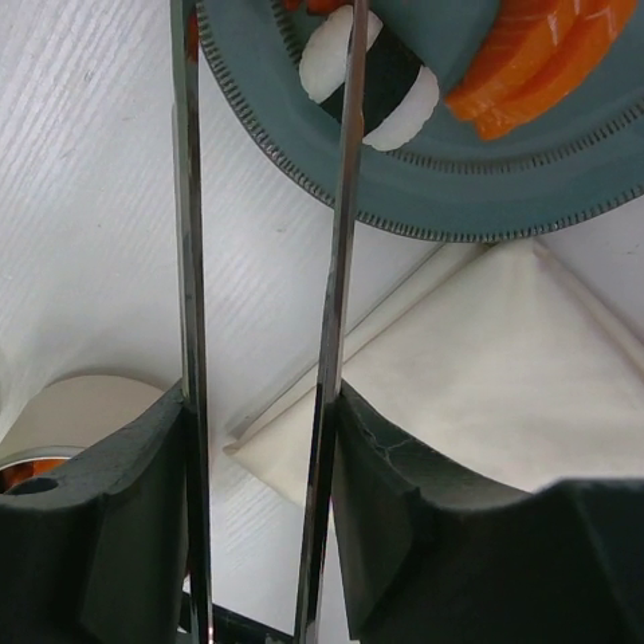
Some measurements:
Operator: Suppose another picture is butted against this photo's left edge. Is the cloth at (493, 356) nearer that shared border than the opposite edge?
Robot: no
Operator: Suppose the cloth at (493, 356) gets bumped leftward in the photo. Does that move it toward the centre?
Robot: yes
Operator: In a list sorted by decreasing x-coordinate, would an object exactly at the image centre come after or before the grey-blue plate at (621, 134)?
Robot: after
